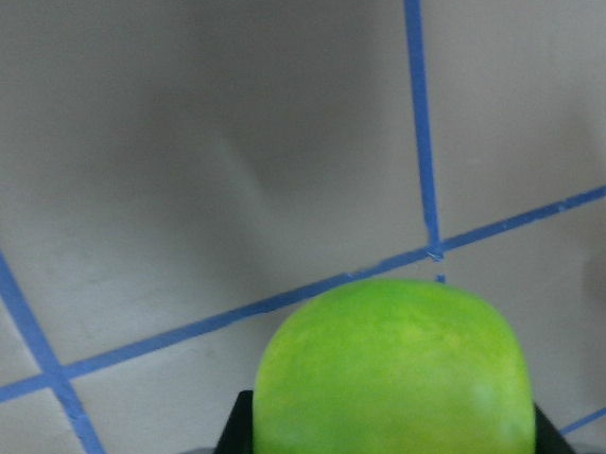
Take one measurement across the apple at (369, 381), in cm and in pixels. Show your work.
True span: about 8.7 cm
Edges: (256, 381), (529, 381)
Apparent span = 529 - 256 = 273 px
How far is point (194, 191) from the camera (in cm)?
26.3
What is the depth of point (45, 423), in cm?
28.1
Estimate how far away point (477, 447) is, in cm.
13.2
